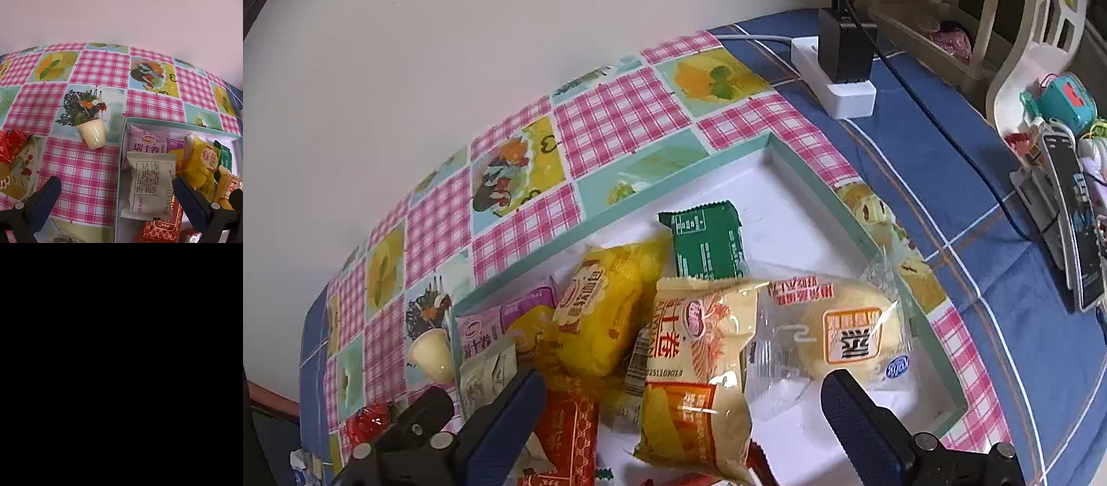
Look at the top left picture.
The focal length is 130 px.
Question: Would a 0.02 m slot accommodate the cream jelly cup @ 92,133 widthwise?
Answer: No

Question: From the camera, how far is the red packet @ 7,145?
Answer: It's roughly 0.143 m from the lens.

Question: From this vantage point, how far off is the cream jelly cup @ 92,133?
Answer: Its depth is about 0.179 m.

